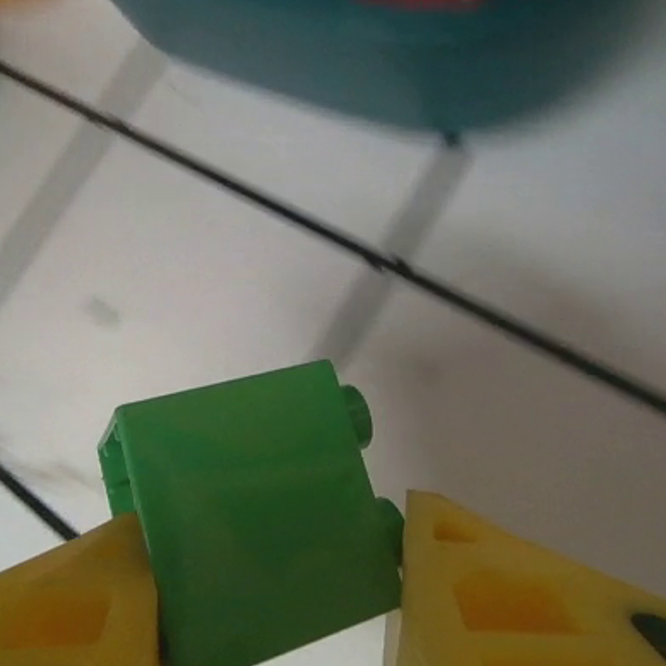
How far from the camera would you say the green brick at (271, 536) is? Close to 0.075 metres.
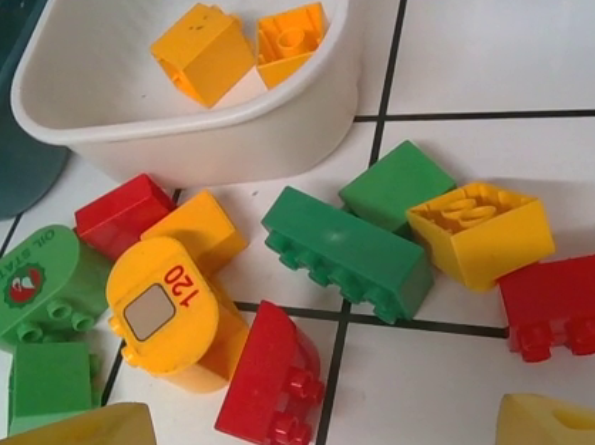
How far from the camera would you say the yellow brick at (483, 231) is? Close to 0.176 metres.
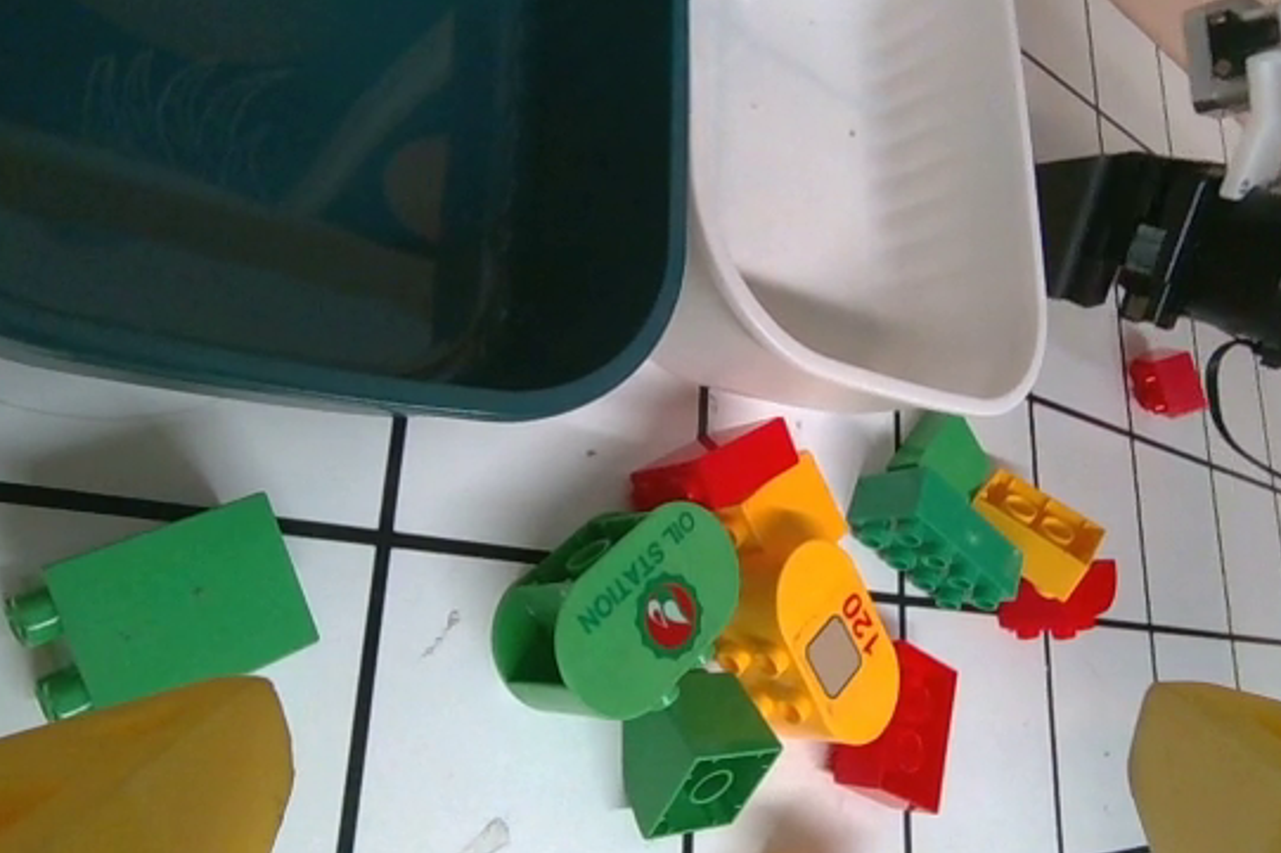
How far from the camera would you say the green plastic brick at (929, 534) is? Close to 0.323 metres.
